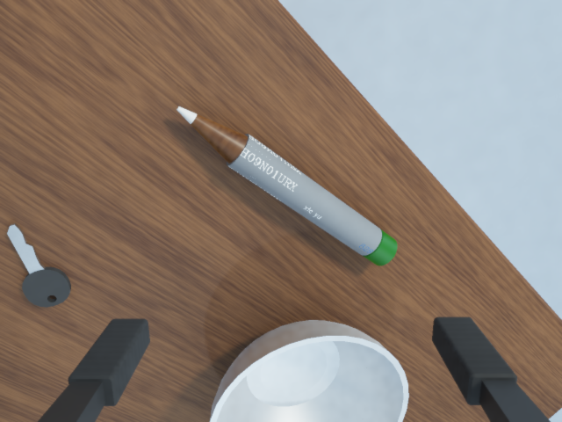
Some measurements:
- Estimate the camera's range to the key near (x=39, y=274). Roughly is fine.
- About 0.21 meters.
- I'm trying to tell which is farther from the camera, the marker near (x=295, y=189) or the bowl near (x=313, y=378).
- The bowl.
- Now determine: the point at (x=335, y=290) or the point at (x=247, y=154), which is farther from the camera?
- The point at (x=335, y=290).
- Please report how much more distance separates the camera from the point at (x=482, y=83) than from the point at (x=255, y=124). Roughly is fine.
- About 1.00 meters.
- Of the two, the point at (x=546, y=34) and the point at (x=167, y=395), which one is farther back?
- The point at (x=546, y=34).
- What distance separates the bowl near (x=313, y=378) from the point at (x=335, y=290)? Roughly is fine.
- About 0.06 meters.
- Let me know the depth of the point at (x=374, y=47). Roughly is fine.
- About 1.11 meters.
